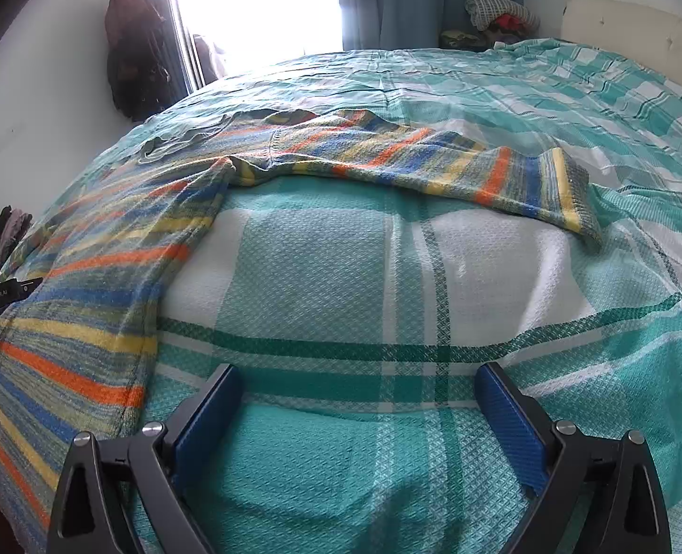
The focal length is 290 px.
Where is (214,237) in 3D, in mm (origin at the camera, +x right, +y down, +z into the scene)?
(-69, -22, 148)

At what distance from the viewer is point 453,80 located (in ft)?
1.53

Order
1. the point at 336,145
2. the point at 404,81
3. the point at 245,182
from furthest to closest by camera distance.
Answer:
1. the point at 404,81
2. the point at 336,145
3. the point at 245,182

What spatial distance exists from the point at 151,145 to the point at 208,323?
43.1cm

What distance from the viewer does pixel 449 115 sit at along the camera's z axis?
0.891 ft

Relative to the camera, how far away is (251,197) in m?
0.17

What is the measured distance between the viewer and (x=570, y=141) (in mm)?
237

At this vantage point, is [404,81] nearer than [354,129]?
No

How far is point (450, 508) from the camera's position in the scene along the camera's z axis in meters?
0.06

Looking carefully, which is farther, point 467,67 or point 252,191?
point 467,67

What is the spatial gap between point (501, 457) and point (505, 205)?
0.439ft

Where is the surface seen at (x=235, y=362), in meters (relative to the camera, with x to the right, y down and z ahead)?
(-0.041, 0.033, 0.105)

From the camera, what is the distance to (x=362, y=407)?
0.308ft

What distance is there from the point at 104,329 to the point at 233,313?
0.240ft

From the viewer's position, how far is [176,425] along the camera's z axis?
0.215ft

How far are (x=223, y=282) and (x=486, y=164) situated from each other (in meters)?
0.19

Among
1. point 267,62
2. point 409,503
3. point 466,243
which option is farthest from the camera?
point 267,62

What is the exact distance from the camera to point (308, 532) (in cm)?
5.9

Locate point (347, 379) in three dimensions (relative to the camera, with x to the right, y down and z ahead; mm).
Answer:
(2, 36, 99)

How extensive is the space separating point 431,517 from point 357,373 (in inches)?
2.21

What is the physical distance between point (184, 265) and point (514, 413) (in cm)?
15.4

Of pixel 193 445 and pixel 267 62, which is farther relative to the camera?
pixel 267 62

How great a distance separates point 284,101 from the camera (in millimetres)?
392
